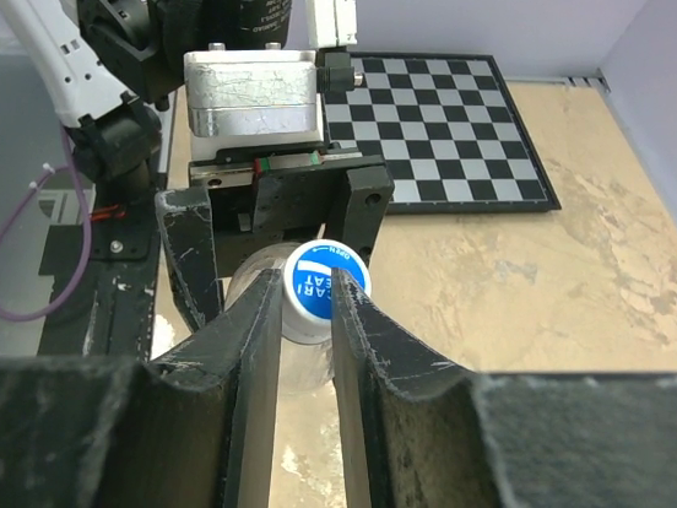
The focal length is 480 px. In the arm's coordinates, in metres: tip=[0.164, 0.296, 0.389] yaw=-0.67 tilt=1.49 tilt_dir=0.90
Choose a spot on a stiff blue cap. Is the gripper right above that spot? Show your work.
Stiff blue cap: pixel (325, 275)
Going straight down, the gripper lands at: (305, 281)
Error right in the image ≈ 0.007 m
Error up in the image ≈ 0.003 m
Image right, in the arm's axes = (cos(yaw), sin(yaw)) = (cos(-0.67), sin(-0.67)) = (0.784, -0.621)
Image up, in the arm's axes = (-sin(yaw), cos(yaw)) = (0.621, 0.784)
Move = error right · image right + error up · image up = 0.007 · (0.784, -0.621) + 0.003 · (0.621, 0.784) = (0.007, -0.002) m
Goal = tip + move = (0.164, 0.296) + (0.007, -0.002) = (0.171, 0.294) m
Distance to move = √(0.007² + (-0.002)²) = 0.007 m
Lined up (within 0.02 m)? 0.007 < 0.02, so yes
